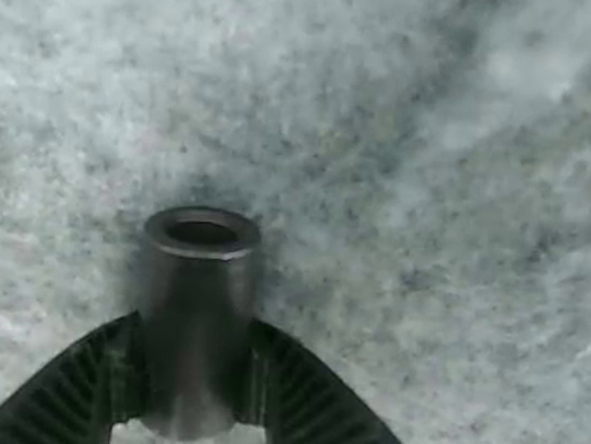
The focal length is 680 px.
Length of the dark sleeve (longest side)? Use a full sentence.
The true length of the dark sleeve, not its pixel size, is 3.9 centimeters.

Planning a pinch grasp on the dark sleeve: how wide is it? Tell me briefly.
The dark sleeve is approximately 1.7 centimeters in width.

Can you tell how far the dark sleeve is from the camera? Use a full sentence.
The photo places the dark sleeve at a depth of 10.2 centimeters.

